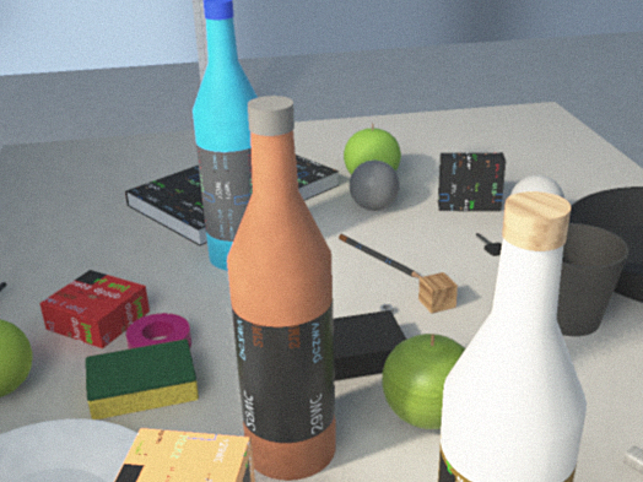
depth of the sponge near column 140, row 379 - 0.70 m.
Distance (the ball near column 374, row 185, the block near column 437, row 292) - 0.23 m.
camera range to the block near column 437, row 292 - 0.82 m.
